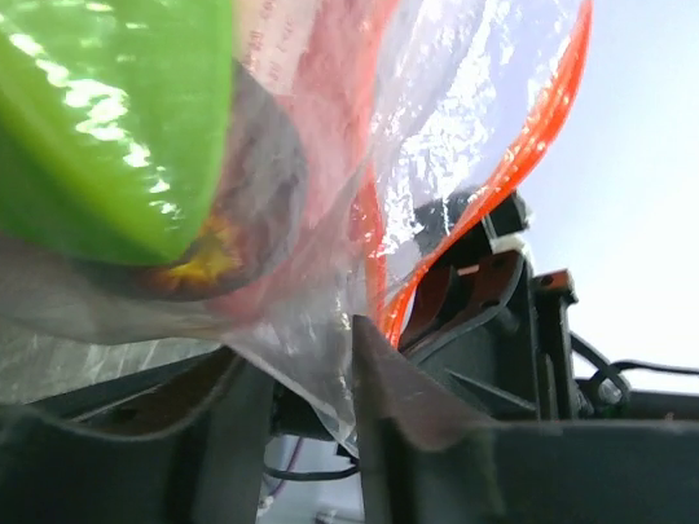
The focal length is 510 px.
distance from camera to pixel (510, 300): 22.4 cm
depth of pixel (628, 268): 70.9 cm
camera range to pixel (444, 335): 17.8 cm
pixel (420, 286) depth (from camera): 26.0 cm
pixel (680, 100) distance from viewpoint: 69.8 cm
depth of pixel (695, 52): 69.4 cm
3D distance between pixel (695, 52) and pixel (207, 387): 84.0 cm
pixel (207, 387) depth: 8.8 cm
